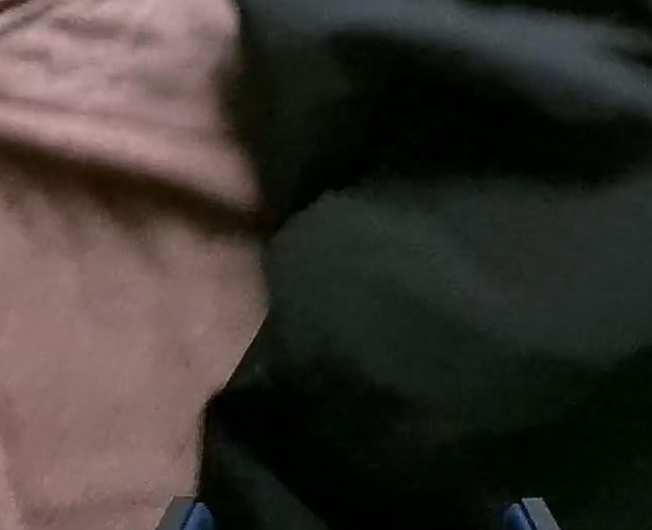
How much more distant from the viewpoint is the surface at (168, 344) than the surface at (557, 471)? ~3.9 centimeters.
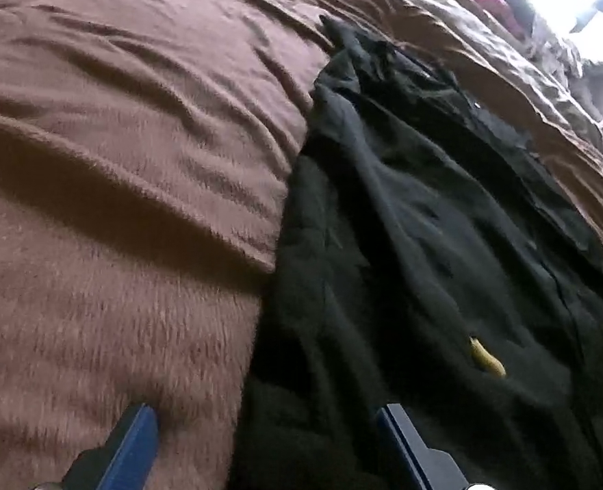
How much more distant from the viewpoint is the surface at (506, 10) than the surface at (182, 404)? ~133.2 centimeters.
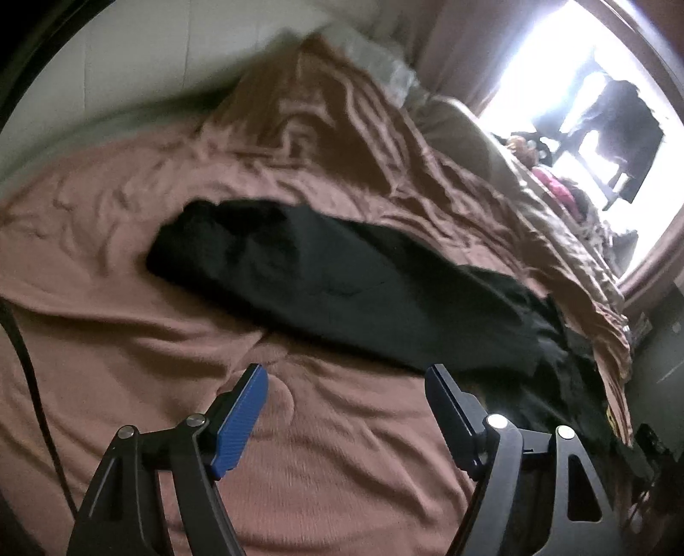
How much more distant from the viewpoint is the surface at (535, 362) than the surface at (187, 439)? ~22.8 centimeters.
